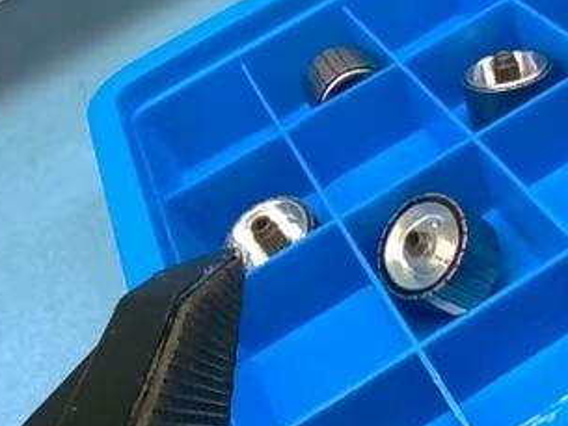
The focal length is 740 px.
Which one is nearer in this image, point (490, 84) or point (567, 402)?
point (567, 402)

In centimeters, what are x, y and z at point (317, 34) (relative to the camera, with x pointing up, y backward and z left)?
(7.8, -31.5, -1.5)

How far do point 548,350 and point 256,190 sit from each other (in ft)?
0.41

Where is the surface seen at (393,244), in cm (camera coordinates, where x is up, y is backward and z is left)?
(-1.0, -23.8, -3.6)

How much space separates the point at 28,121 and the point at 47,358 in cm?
20.7

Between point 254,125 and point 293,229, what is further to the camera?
point 254,125

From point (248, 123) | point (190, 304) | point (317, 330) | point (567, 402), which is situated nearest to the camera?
point (190, 304)

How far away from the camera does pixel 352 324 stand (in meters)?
0.25

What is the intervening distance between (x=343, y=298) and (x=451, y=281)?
2.01 inches

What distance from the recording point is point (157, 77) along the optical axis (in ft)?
1.03

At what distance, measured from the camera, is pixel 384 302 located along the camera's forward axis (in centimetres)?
25.2

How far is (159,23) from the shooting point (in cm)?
51.6

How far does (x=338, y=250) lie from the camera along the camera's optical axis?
0.25 metres

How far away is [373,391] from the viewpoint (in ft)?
0.67

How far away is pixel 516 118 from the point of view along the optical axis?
0.771 feet

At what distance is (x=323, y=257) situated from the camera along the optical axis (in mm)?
247

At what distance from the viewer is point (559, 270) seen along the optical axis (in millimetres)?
200

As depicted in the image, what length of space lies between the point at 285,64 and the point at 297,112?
23 millimetres

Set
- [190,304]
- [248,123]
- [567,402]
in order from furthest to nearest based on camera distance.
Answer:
1. [248,123]
2. [567,402]
3. [190,304]

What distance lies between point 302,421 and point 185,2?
0.39m

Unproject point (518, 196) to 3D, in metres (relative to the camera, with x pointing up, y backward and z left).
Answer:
(0.005, -0.228, -0.075)

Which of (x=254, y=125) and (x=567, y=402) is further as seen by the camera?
(x=254, y=125)

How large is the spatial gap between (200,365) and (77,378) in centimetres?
1.4
